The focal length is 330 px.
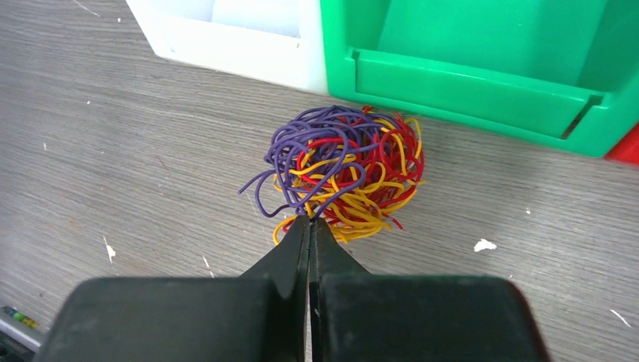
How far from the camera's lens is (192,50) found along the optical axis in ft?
0.623

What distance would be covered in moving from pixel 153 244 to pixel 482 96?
0.803 feet

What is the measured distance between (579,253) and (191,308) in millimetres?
189

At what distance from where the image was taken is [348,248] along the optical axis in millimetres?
198

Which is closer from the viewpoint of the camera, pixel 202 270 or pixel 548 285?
pixel 548 285

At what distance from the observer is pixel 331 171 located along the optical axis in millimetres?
148

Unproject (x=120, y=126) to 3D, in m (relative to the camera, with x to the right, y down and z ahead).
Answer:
(-0.158, -0.048, 0.262)

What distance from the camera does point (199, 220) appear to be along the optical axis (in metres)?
0.237

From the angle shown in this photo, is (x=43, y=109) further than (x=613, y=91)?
Yes

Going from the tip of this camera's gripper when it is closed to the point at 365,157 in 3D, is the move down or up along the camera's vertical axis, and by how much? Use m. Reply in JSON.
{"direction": "up", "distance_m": 0.031}

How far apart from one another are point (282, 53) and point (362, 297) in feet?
0.503

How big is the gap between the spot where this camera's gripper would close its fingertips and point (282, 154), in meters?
0.041

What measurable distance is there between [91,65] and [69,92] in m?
0.035

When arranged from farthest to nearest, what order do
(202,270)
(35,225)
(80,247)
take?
(35,225) → (80,247) → (202,270)

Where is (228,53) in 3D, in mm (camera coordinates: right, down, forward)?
(-48, -73, 179)

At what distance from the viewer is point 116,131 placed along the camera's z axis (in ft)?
0.866

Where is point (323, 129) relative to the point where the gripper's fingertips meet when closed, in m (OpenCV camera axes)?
(0.007, -0.045, 0.010)

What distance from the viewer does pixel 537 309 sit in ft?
0.538

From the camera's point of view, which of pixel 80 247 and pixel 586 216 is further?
pixel 80 247

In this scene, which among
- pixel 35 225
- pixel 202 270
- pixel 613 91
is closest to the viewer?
pixel 613 91

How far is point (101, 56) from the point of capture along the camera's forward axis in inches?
10.51

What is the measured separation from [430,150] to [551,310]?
100mm

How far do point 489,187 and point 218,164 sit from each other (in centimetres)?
17.0

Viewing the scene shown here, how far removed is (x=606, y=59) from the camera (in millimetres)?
128

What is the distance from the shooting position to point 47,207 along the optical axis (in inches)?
11.76

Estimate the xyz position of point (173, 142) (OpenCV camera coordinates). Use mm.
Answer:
(-106, -32, 243)

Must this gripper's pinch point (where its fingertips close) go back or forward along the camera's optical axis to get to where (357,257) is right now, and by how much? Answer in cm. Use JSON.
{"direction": "forward", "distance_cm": 4.7}
